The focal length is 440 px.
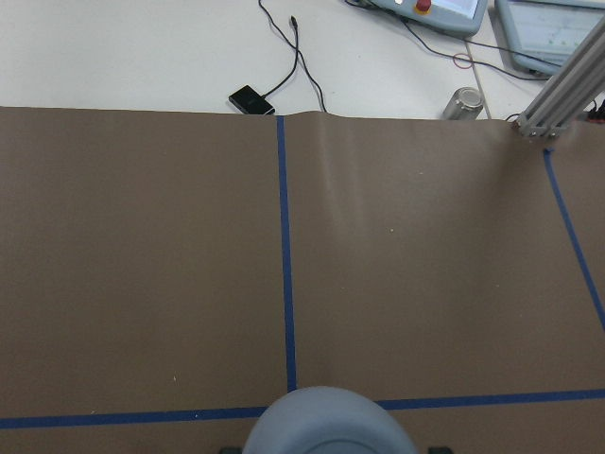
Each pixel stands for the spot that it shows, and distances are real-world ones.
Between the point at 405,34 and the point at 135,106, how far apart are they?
1.752 ft

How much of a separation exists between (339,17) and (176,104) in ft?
1.25

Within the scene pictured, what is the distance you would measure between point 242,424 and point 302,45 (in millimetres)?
663

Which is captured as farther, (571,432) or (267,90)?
(267,90)

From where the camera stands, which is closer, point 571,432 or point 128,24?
point 571,432

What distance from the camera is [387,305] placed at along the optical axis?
53.2 cm

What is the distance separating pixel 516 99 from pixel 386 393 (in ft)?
2.06

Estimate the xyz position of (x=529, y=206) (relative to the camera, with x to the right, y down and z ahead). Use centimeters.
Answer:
(31.9, -3.1, 61.5)

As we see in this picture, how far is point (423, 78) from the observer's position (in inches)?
32.56

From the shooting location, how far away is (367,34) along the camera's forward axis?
859 millimetres

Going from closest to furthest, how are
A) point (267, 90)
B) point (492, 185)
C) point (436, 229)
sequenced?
point (436, 229) → point (492, 185) → point (267, 90)

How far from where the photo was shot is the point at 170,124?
611mm

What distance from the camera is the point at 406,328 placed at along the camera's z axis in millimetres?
522

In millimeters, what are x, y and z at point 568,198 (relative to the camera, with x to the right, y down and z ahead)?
(382, -44, 629)

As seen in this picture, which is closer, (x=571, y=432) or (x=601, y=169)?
(x=571, y=432)

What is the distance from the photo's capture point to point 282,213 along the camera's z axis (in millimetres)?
571

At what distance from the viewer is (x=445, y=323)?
53.1cm

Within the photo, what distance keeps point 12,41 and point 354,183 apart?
64.4cm

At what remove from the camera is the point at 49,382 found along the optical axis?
0.46 metres

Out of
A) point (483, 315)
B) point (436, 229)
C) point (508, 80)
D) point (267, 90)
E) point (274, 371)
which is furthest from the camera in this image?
point (508, 80)

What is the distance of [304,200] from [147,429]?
0.32 metres

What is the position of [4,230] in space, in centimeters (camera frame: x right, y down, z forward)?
(-35.6, 0.2, 52.2)

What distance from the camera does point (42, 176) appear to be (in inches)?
21.94
